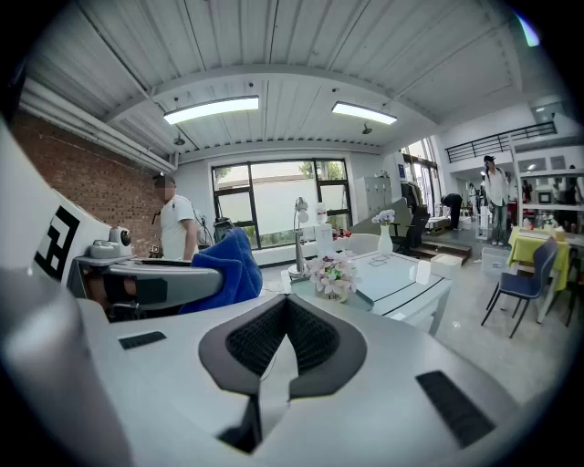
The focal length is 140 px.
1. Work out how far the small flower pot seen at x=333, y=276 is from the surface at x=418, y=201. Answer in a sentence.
My estimate is 4.43 metres.
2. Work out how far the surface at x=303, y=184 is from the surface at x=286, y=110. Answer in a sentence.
My estimate is 1.74 metres.
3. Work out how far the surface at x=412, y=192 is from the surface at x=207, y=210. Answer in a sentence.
My estimate is 5.24 metres.
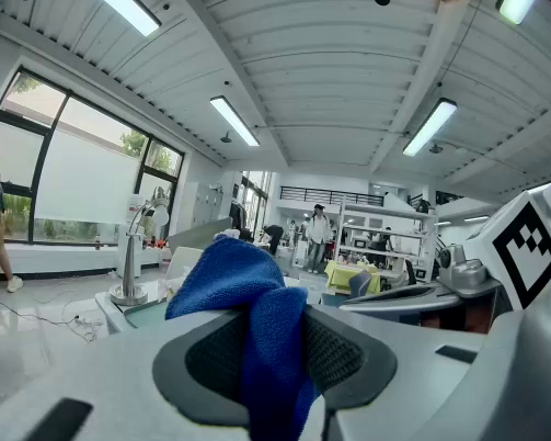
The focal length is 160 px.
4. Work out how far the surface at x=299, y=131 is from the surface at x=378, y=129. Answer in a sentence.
My estimate is 1.27 metres.
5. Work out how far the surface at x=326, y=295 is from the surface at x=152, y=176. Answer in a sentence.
My estimate is 3.61 metres.
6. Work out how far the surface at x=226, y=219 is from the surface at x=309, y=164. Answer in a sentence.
My estimate is 2.37 metres.
